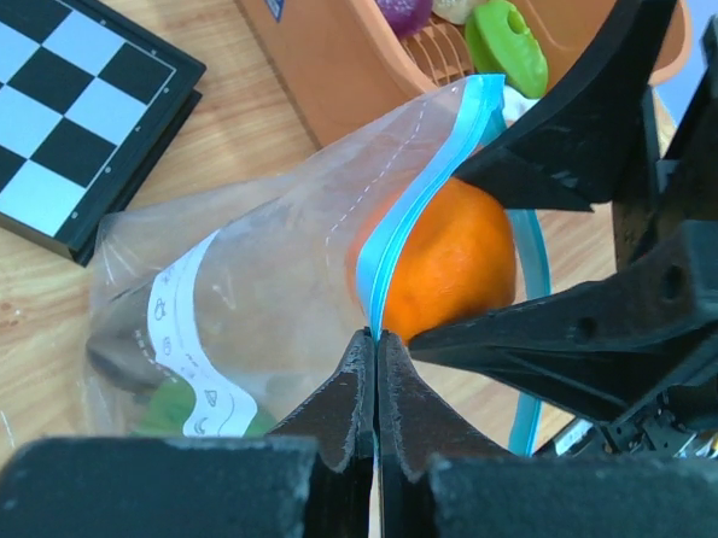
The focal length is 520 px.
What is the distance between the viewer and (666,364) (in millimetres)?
132

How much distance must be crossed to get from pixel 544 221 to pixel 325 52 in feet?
0.896

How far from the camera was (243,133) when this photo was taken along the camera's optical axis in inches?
16.19

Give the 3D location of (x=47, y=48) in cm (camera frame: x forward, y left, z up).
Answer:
(33.9, 19.6, 13.9)

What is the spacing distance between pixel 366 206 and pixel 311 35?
0.211 metres

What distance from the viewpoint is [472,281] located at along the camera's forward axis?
0.619 ft

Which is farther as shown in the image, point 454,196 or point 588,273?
point 588,273

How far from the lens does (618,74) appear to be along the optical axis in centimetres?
16.7

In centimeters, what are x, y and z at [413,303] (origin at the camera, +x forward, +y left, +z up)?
(18.8, -2.0, -1.3)

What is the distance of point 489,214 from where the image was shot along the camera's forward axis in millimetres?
199

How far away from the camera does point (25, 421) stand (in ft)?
1.020

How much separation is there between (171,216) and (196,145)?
0.063m

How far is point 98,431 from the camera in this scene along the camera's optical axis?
0.318 metres

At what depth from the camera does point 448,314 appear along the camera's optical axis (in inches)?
7.47

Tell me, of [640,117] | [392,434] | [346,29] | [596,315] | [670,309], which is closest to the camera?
[392,434]

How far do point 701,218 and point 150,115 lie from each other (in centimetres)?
32.8

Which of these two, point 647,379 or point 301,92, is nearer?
point 647,379

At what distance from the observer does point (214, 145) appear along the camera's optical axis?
40.1cm

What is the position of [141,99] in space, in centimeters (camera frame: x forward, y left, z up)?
(35.2, 14.3, 11.2)

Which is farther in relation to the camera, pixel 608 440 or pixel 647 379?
pixel 608 440

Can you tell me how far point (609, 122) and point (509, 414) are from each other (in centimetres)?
29.8

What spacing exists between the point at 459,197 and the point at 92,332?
25.4cm

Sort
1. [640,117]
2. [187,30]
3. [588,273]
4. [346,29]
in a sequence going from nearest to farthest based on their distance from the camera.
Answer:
[640,117] < [346,29] < [187,30] < [588,273]
